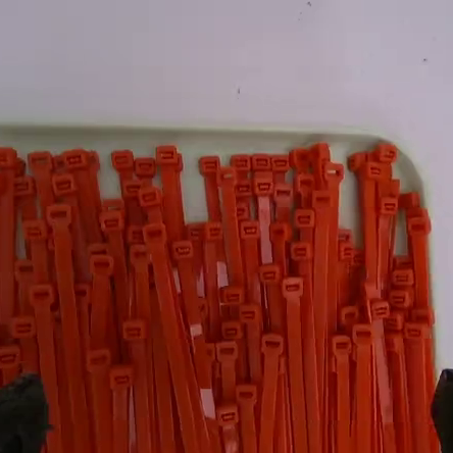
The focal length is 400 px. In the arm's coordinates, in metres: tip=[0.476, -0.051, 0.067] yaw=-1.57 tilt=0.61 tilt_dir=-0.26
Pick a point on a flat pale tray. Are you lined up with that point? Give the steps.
Flat pale tray: at (158, 132)
Going straight down, the gripper lands at: (209, 351)
Offset right in the picture: about -0.024 m
Offset up in the picture: about 0.097 m
Picture right, in the arm's axes = (cos(yaw), sin(yaw)) = (cos(-1.57), sin(-1.57)) = (0.001, -1.000)
Picture up, in the arm's axes = (-sin(yaw), cos(yaw)) = (1.000, 0.001)
Move = offset right * picture right + offset up * picture up = -0.024 * (0.001, -1.000) + 0.097 * (1.000, 0.001) = (0.097, 0.024) m
Goal = tip + move = (0.476, -0.051) + (0.097, 0.024) = (0.573, -0.027) m
Length of the move = sqrt(0.097^2 + 0.024^2) = 0.100 m
Lined up (within 0.02 m)? 0.100 >= 0.02, so no
